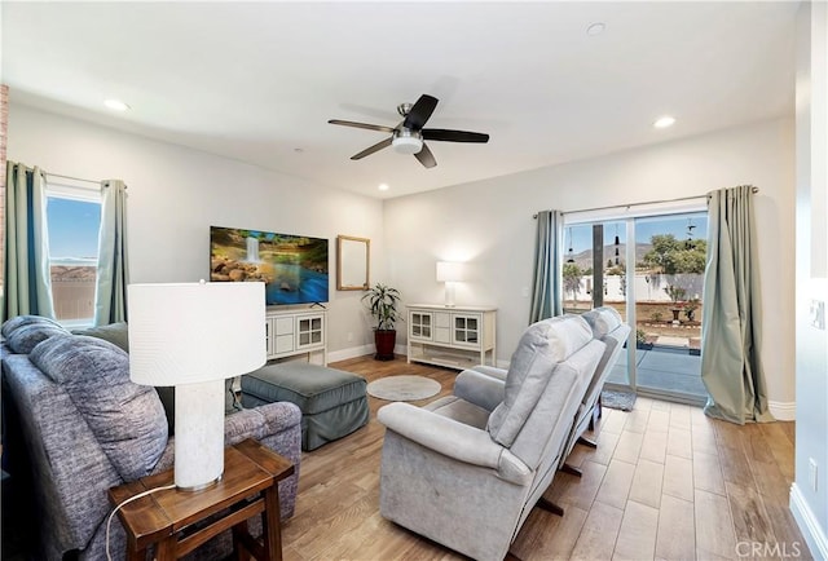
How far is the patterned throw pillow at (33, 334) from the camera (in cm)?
185.6
